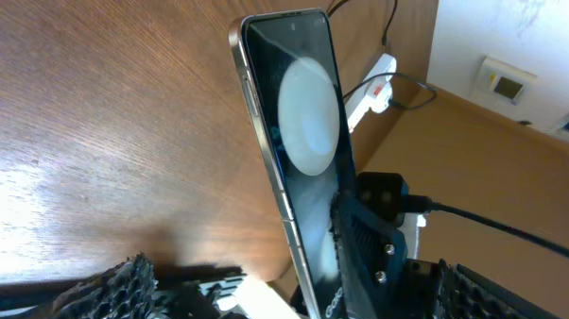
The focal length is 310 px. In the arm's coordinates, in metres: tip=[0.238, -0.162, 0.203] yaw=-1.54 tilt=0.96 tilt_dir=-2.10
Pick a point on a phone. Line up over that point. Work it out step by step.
Phone: at (300, 133)
Going straight down, the gripper lands at: (16, 39)
Offset right in the picture ≈ 0.054 m
Offset up in the picture ≈ -0.006 m
Picture right, in the arm's axes = (cos(yaw), sin(yaw)) = (cos(-1.54), sin(-1.54)) = (0.031, -1.000)
Picture up, in the arm's axes = (-sin(yaw), cos(yaw)) = (1.000, 0.031)
Move = offset right · picture right + offset up · picture up = 0.054 · (0.031, -1.000) + (-0.006) · (1.000, 0.031) = (-0.004, -0.054) m
Target = tip + move = (0.238, -0.162) + (-0.004, -0.054) = (0.234, -0.216) m
Distance to move = √((-0.004)² + (-0.054)²) = 0.054 m
Lined up already (within 0.02 m)? 0.054 ≥ 0.02, so no
